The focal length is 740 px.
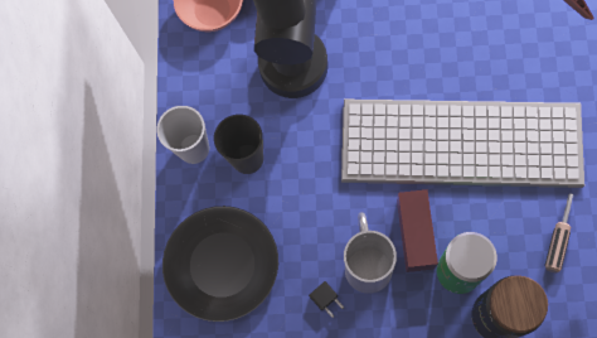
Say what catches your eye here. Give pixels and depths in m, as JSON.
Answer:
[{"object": "block", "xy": [417, 231], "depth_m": 1.044}, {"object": "can", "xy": [466, 262], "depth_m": 0.950}, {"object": "cup", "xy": [184, 134], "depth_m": 1.147}]

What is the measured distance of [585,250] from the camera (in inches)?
41.88

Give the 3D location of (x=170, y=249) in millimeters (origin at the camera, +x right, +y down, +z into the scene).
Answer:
(-187, 118, 1092)

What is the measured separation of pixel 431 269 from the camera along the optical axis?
106.9cm

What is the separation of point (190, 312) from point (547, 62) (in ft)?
2.169

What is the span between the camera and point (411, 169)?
1.105 metres

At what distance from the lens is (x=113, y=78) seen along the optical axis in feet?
5.461

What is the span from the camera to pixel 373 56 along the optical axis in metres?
1.179

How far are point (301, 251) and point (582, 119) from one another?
18.54 inches

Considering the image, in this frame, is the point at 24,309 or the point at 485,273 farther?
the point at 24,309

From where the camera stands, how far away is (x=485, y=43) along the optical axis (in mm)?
1171

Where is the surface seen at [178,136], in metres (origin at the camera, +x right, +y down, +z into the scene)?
(-0.182, -0.048, 1.138)

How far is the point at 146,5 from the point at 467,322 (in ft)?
4.255

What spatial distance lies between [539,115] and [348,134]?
0.288 m

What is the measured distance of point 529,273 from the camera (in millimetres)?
1060

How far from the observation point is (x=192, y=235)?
1.103m
